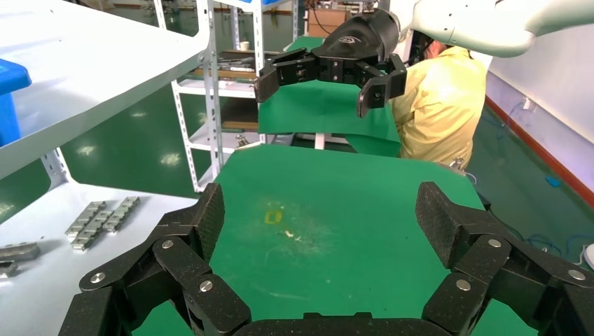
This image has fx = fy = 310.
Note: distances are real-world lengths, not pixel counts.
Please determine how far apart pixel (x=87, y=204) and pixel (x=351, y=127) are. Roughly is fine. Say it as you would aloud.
One hundred seven centimetres.
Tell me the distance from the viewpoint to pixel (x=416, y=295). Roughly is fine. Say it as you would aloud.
Forty-seven centimetres.
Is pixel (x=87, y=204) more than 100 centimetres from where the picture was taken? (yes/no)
No.
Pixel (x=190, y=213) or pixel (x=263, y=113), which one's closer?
Pixel (x=190, y=213).
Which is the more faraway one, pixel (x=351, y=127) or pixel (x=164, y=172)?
Pixel (x=164, y=172).
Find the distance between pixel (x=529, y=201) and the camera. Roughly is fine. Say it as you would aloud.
Two hundred twelve centimetres.
